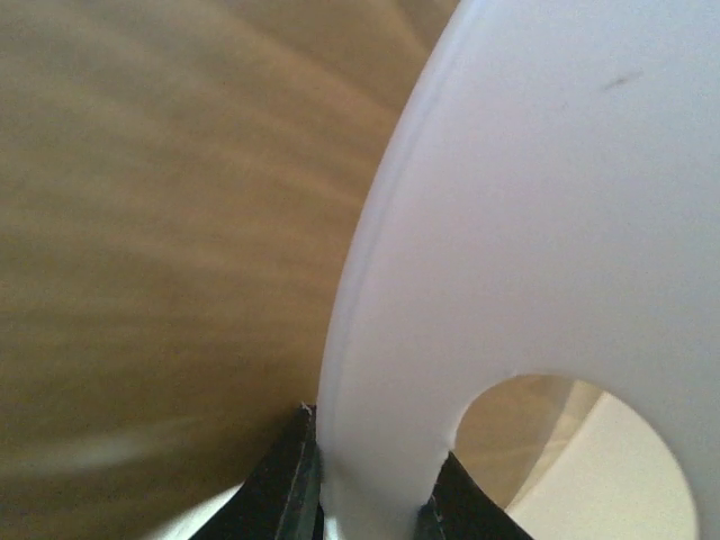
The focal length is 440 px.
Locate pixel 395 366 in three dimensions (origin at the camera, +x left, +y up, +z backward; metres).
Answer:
(-0.006, -0.014, -0.067)

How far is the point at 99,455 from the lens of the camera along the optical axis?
67 mm

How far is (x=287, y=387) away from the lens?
0.090m

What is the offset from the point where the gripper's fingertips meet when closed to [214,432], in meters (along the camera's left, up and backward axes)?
(0.027, 0.005, 0.015)

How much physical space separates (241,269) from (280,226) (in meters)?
0.011

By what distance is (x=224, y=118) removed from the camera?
2.76 inches

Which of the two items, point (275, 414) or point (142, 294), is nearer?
point (142, 294)

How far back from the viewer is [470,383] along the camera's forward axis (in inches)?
2.65

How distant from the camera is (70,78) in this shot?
0.055 meters

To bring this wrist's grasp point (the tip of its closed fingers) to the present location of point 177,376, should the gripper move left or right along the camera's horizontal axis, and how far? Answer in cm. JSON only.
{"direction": "left", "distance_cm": 3.1}

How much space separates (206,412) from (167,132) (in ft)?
0.156

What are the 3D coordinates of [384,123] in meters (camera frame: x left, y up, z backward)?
(-0.006, 0.033, -0.095)

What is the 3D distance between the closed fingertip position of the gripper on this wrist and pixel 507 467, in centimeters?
11.9

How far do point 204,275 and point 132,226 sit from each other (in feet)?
0.045

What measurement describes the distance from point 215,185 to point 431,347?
0.140ft

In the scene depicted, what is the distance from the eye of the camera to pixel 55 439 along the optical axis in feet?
0.204

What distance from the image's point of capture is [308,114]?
3.20 inches

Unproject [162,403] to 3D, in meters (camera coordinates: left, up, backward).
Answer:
(0.032, -0.021, -0.072)

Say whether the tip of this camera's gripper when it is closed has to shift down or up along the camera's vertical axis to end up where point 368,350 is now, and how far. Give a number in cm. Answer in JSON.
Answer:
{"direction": "up", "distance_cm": 2.3}

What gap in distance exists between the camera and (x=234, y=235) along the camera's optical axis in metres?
0.076

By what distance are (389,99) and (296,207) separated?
33mm

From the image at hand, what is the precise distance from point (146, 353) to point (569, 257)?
65mm

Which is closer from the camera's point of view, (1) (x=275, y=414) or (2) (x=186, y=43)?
(2) (x=186, y=43)

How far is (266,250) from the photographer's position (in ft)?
0.264
